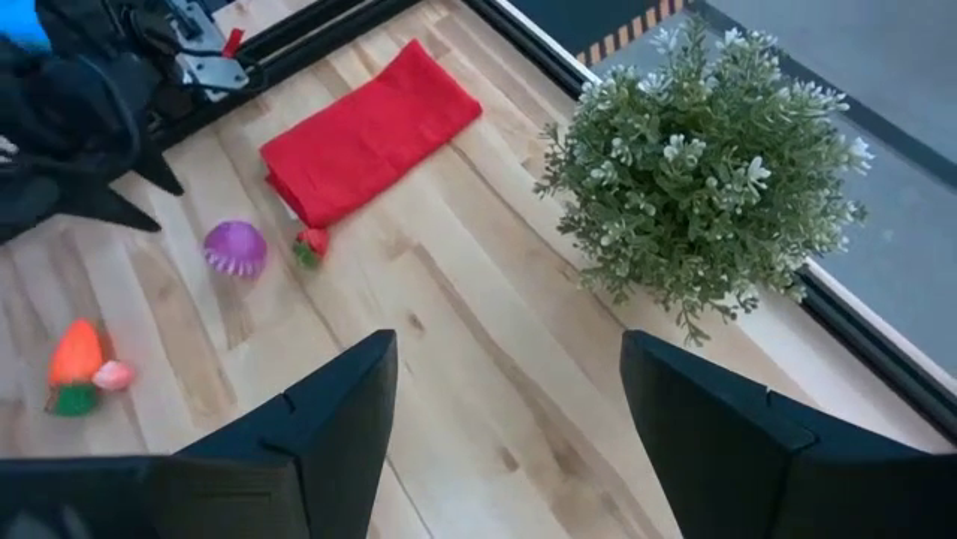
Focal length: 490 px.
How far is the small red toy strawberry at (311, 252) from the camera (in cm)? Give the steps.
Real size ≈ 3.9 cm
Edges: (311, 229), (311, 268)
Size in pixels = 268 - 229 = 39 px
Distance from the camera = focal length · real size / size in pixels = 490 · 3.9 / 39 = 49.0 cm
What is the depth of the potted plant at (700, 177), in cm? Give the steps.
Real size ≈ 15.9 cm
Edges: (590, 84), (802, 264)
Size in pixels = √((802 - 590)² + (264 - 84)²) = 278 px
Distance from the camera = focal length · real size / size in pixels = 490 · 15.9 / 278 = 28.0 cm
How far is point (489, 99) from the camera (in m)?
0.553
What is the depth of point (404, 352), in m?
0.441
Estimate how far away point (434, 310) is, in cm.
45.4
